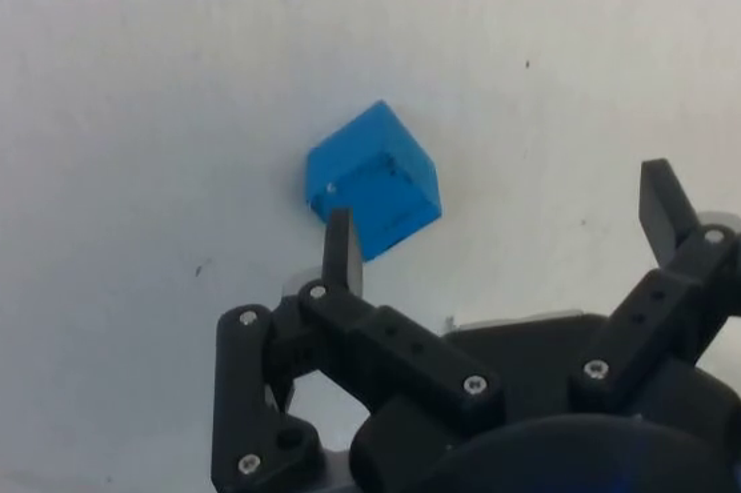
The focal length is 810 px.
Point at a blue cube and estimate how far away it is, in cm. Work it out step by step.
Position in the image: (371, 180)
Endpoints: (334, 133), (408, 236)
Apparent size = sqrt((408 - 334)**2 + (236 - 133)**2) = 127 px
Physical size ~ 6.7 cm
Distance = focal length * physical size / apparent size = 810 * 6.7 / 127 = 42.7 cm
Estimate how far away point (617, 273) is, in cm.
49.9
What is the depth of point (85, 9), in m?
0.383
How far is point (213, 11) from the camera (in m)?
0.386
